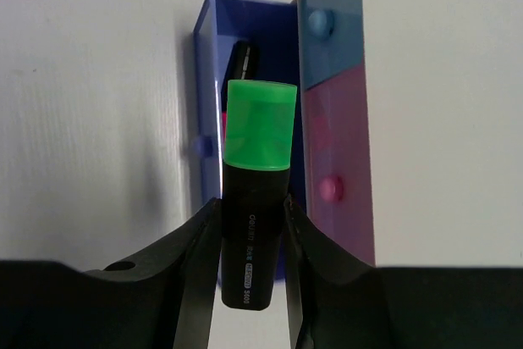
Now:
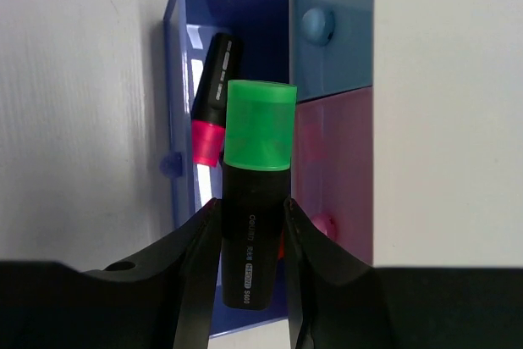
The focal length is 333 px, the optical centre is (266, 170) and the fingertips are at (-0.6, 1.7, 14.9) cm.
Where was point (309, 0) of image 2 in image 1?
[313, 6]
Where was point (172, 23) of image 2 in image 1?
[201, 34]
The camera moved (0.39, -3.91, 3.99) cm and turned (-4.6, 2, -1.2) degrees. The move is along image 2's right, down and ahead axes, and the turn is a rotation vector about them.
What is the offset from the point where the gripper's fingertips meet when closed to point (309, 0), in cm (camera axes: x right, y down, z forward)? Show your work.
Same point in image 1: (313, 6)
Lens distortion: small
Corrected for the turn = (313, 6) rotated by (4.6, -2, 1.2) degrees = (307, -27)
Shift in y = -27 − 0 = -27 px
Pixels from centre = -27 − 170 = -197 px
Depth = (focal length × move down − pixels from centre × move ahead) ÷ shift = (333 × (-3.91) − (-197) × 3.99) ÷ (-27) = (-1302.03 − (-786.03)) ÷ (-27) = -516 ÷ (-27) = 19.1 cm
Right of the camera = (x − centre x) × depth ÷ focal length = (309 − 266) × 19.1 ÷ 333 = 2.5 cm
Down from the camera = (y − centre y) × depth ÷ focal length = (0 − 170) × 19.1 ÷ 333 = -9.8 cm
Offset = (right, down, depth) − fingertips = (2.5, -9.8, 19.1) − (-0.6, 1.7, 14.9) = (3.1, -11.5, 4.2) cm
Would closing now pinch that exact spot? no
